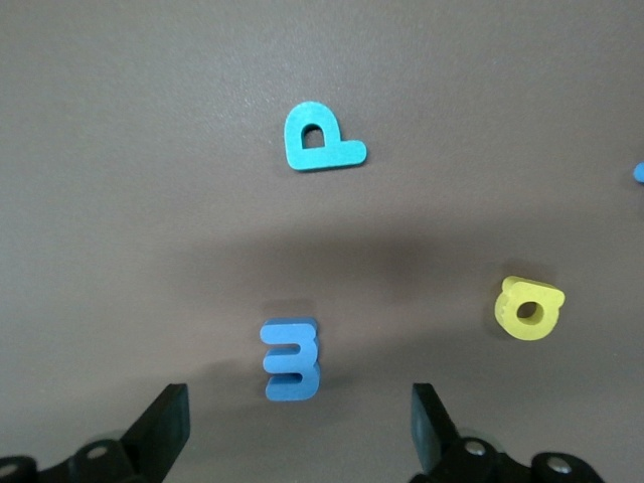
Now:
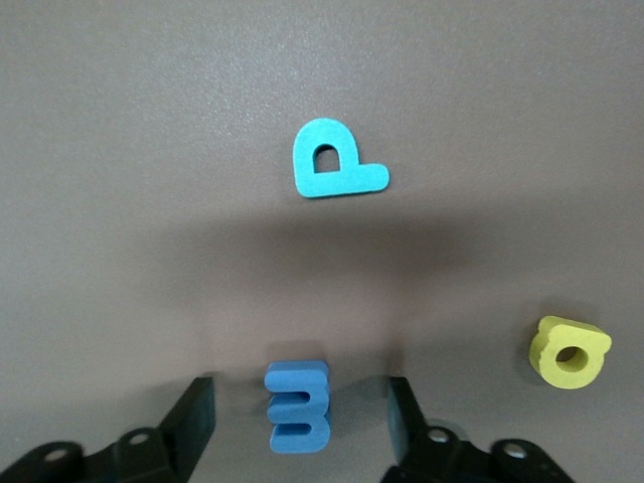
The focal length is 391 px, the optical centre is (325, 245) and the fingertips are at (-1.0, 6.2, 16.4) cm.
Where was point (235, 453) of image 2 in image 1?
[235, 403]
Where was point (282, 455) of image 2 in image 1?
[276, 403]
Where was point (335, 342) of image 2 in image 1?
[323, 300]
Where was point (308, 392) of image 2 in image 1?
[299, 344]
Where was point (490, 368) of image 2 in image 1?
[461, 324]
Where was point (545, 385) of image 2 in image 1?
[510, 338]
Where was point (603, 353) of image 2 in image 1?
[557, 308]
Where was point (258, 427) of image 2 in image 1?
[255, 379]
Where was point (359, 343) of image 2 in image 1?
[344, 300]
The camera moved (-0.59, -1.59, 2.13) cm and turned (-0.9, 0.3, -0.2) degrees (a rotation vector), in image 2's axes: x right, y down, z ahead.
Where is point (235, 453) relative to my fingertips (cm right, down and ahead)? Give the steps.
Same point in image 1: (235, 403)
Lens distortion: small
Corrected for the turn = (235, 403) rotated by (0.9, -0.3, 0.2) degrees = (233, 396)
Disparity in y = 396 − 453 = -57 px
Pixels from centre = 396 − 245 = 151 px
Depth = (focal length × move down − pixels from centre × move ahead) ÷ disparity = (391 × (-1.59) − 151 × 2.13) ÷ (-57) = (-621.69 − 321.63) ÷ (-57) = -943.32 ÷ (-57) = 16.5 cm
Right of the camera = (x − centre x) × depth ÷ focal length = (235 − 325) × 16.5 ÷ 391 = -3.8 cm
Down from the camera = (y − centre y) × depth ÷ focal length = (453 − 245) × 16.5 ÷ 391 = 8.8 cm
Offset = (right, down, depth) − fingertips = (-3.8, 8.8, 16.5) − (-1.0, 6.2, 16.4) = (-2.8, 2.6, 0.1) cm
Would the fingertips close on that exact spot? no
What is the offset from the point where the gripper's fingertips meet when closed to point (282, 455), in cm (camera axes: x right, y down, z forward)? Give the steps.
Same point in image 1: (276, 403)
Lens distortion: small
Corrected for the turn = (276, 403) rotated by (0.9, -0.3, 0.2) degrees = (274, 396)
Disparity in y = 396 − 455 = -59 px
Pixels from centre = 396 − 245 = 151 px
Depth = (focal length × move down − pixels from centre × move ahead) ÷ disparity = (391 × (-1.59) − 151 × 2.13) ÷ (-59) = (-621.69 − 321.63) ÷ (-59) = -943.32 ÷ (-59) = 16.0 cm
Right of the camera = (x − centre x) × depth ÷ focal length = (282 − 325) × 16.0 ÷ 391 = -1.8 cm
Down from the camera = (y − centre y) × depth ÷ focal length = (455 − 245) × 16.0 ÷ 391 = 8.6 cm
Offset = (right, down, depth) − fingertips = (-1.8, 8.6, 16.0) − (-1.0, 6.2, 16.4) = (-0.8, 2.4, -0.4) cm
Would the fingertips close on that exact spot? no
